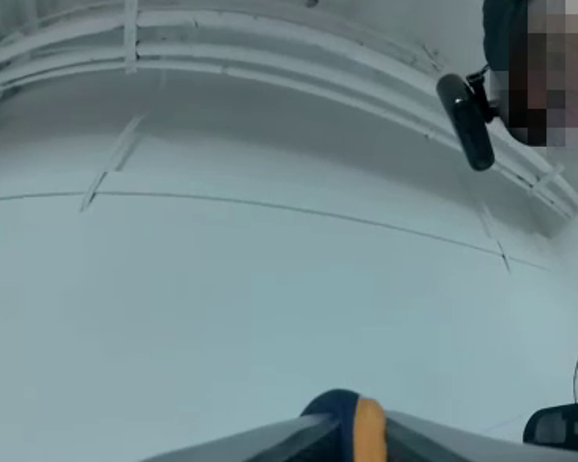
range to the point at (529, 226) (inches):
65.2
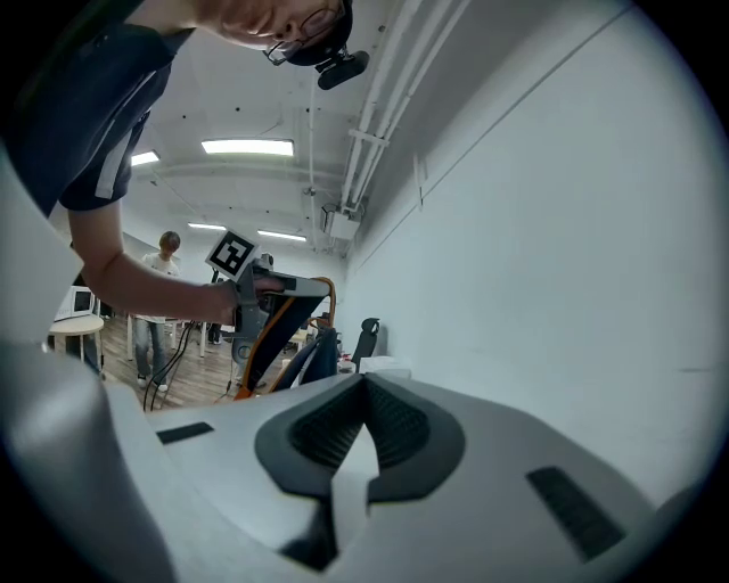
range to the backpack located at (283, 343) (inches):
10.2
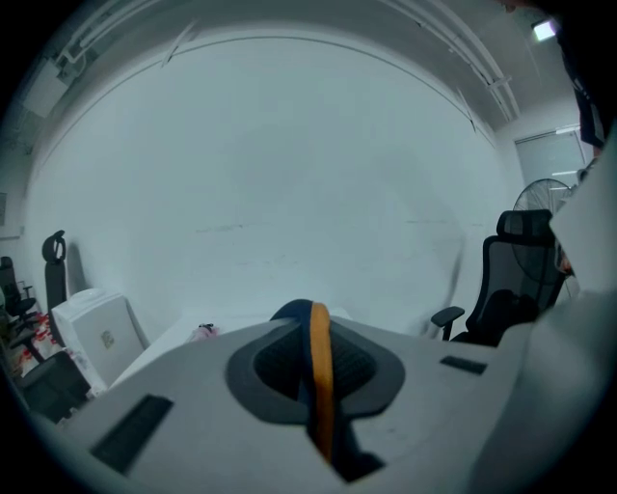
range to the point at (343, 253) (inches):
19.7
